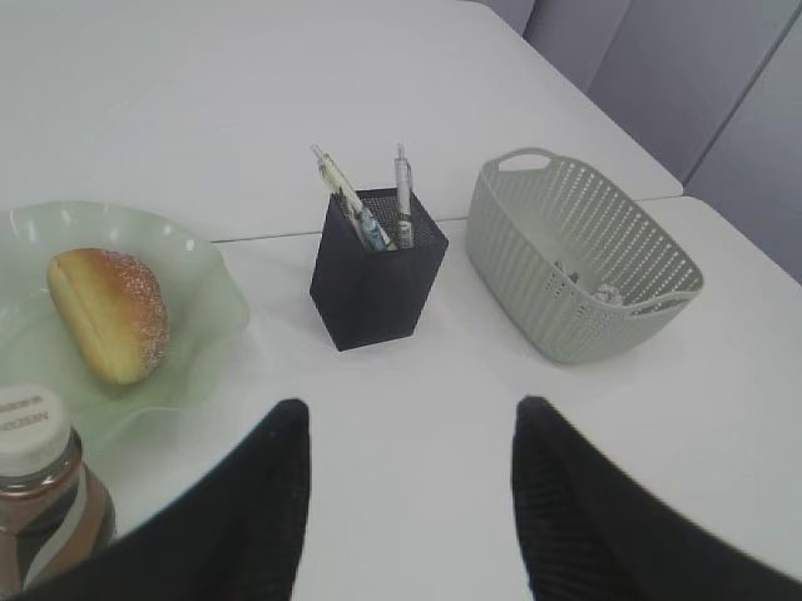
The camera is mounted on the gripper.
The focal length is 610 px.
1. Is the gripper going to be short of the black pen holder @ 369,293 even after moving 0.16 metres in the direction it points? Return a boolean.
True
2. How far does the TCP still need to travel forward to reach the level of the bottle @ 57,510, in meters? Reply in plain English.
The bottle @ 57,510: 0.100 metres.
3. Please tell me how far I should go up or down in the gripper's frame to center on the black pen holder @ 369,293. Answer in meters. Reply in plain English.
It's 0.103 metres down.
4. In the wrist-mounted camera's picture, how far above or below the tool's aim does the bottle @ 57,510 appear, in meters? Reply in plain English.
Go 0.106 metres down.
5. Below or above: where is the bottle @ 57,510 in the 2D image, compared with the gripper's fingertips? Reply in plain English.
In the 2D image, the bottle @ 57,510 is below the gripper's fingertips.
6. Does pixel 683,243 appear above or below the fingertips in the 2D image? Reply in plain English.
In the 2D image, pixel 683,243 is above the fingertips.
